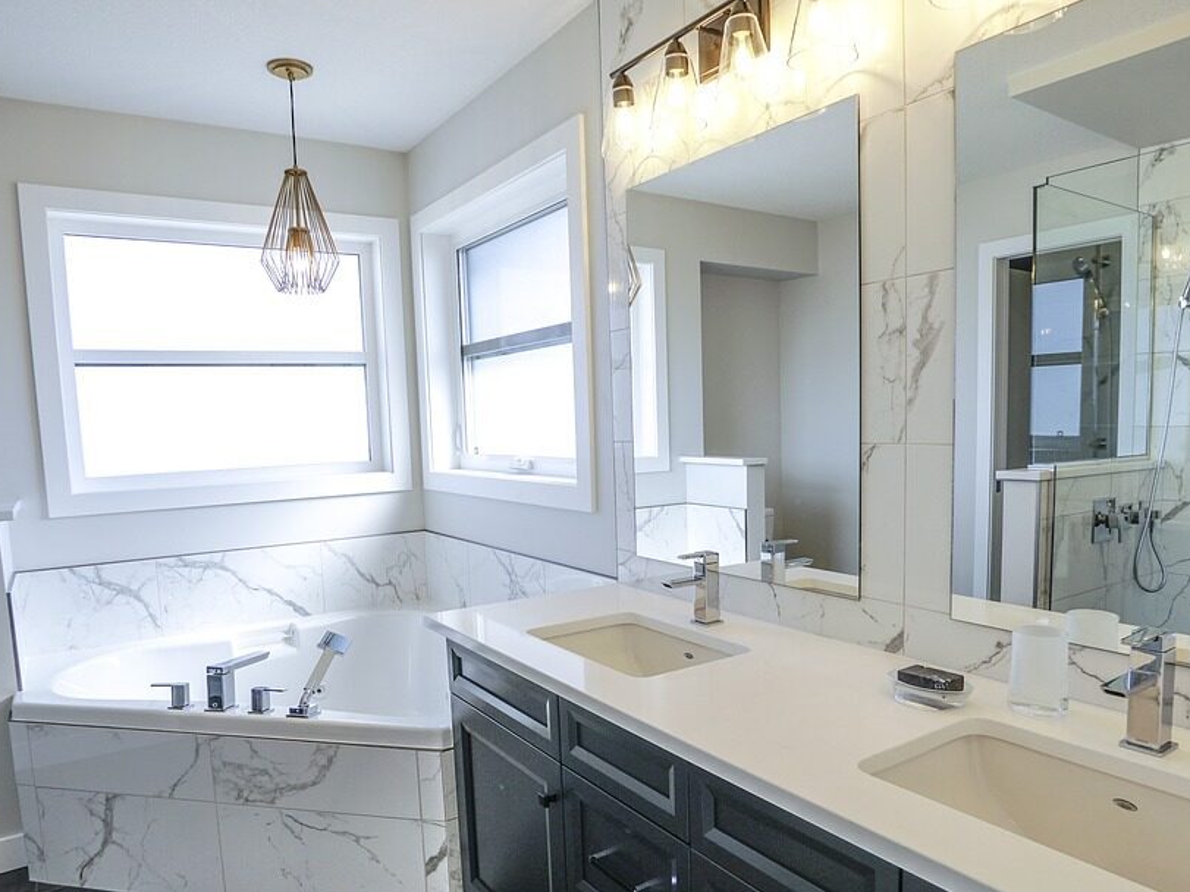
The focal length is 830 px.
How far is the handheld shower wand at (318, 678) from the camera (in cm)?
245.5
